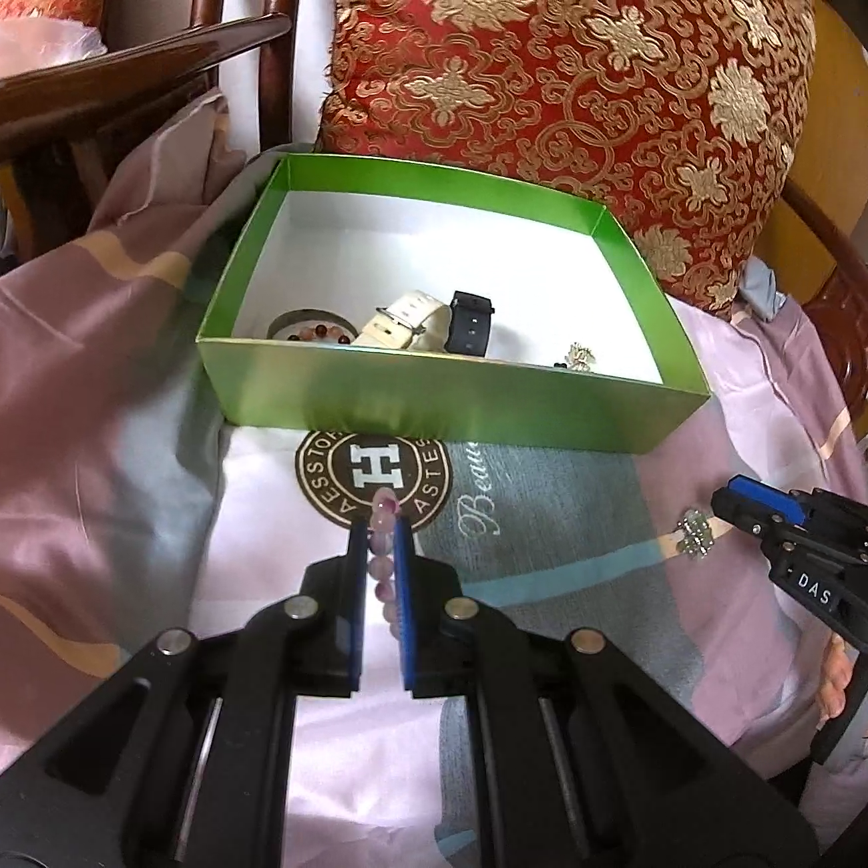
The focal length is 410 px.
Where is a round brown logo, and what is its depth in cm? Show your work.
Pixel: (342, 471)
Opposite edges: (297, 477), (450, 485)
Size in the image = √((450 − 297)² + (485 − 477)²) = 153 px
True size ≈ 8.1 cm
Distance = focal length × true size / size in the image = 410 × 8.1 / 153 = 21.7 cm
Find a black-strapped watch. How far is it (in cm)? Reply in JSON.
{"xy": [472, 312], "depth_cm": 20.0}
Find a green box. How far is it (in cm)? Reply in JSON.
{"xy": [268, 384], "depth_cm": 18.9}
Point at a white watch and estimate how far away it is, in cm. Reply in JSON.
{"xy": [416, 320], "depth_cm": 19.6}
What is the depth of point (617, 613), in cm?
18.0
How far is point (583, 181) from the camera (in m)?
0.264
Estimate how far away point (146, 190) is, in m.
0.149
